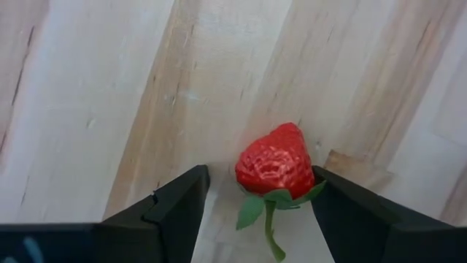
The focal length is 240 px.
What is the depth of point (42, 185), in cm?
10.3
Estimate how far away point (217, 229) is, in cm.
11.8
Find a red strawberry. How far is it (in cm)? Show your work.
Position in the image: (276, 162)
Edges: (236, 165), (303, 202)
Span in pixels = sqrt((303 - 236)^2 + (202 - 165)^2) = 77 px
Real span: about 3.1 cm
Depth = focal length * real span / span in pixels = 240 * 3.1 / 77 = 9.7 cm
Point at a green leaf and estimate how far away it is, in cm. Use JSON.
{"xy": [309, 196], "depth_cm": 9.3}
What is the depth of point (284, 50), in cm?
11.0
